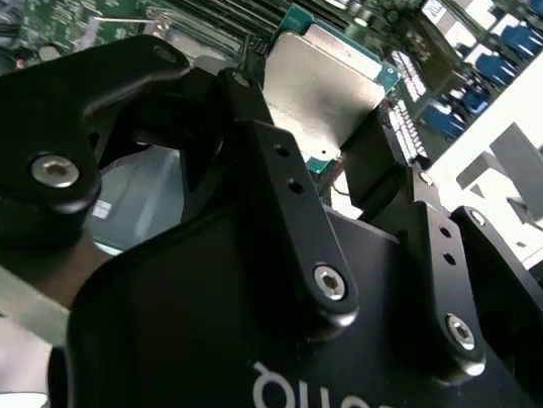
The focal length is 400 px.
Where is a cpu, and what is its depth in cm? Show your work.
Position in the image: (324, 90)
Endpoints: (266, 57), (361, 120)
Size in the image = √((361 − 266)² + (120 − 57)²) = 114 px
Physical size ≈ 4.3 cm
Depth = focal length × physical size ÷ size in the image = 400 × 4.3 ÷ 114 = 15.1 cm
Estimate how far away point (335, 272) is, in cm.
7.0
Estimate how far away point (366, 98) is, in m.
0.148
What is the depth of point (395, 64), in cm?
31.9
